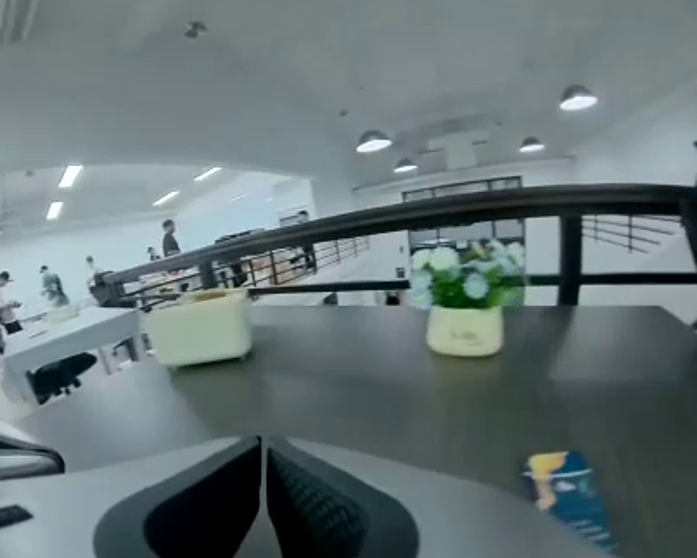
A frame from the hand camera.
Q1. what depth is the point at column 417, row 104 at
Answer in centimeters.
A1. From the lens, the point at column 417, row 104 is about 407.8 centimeters away.

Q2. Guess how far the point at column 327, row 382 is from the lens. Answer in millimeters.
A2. The point at column 327, row 382 lies at roughly 359 millimeters from the camera.

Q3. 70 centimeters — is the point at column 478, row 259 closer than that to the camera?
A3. yes

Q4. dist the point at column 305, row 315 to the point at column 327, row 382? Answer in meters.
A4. The actual distance between the point at column 305, row 315 and the point at column 327, row 382 is close to 0.336 meters.

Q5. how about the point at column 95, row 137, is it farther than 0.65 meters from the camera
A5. yes

